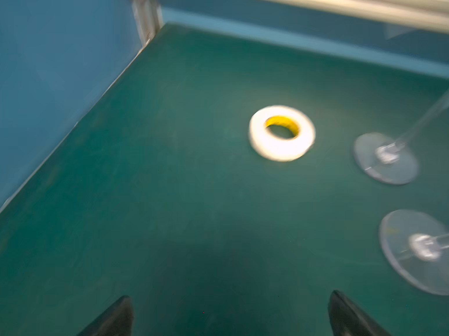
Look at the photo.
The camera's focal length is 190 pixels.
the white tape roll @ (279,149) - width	7.5 centimeters.
